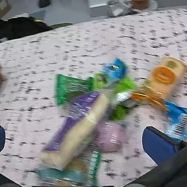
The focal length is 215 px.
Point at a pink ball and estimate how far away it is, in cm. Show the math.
Position in the image: (110, 136)
Edge pixels: (108, 152), (112, 120)
Span in the image = sqrt((112 - 108)^2 + (152 - 120)^2) = 32 px
Actual span: about 4.1 cm
Distance = focal length * actual span / span in the image = 215 * 4.1 / 32 = 27.5 cm
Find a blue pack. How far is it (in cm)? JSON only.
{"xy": [181, 125], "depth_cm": 21.6}
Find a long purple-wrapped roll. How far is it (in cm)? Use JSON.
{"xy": [81, 128], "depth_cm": 25.3}
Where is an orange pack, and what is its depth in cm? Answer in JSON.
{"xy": [165, 82], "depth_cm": 25.6}
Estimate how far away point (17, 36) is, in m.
1.194
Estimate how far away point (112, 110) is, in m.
0.276
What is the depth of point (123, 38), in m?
0.380
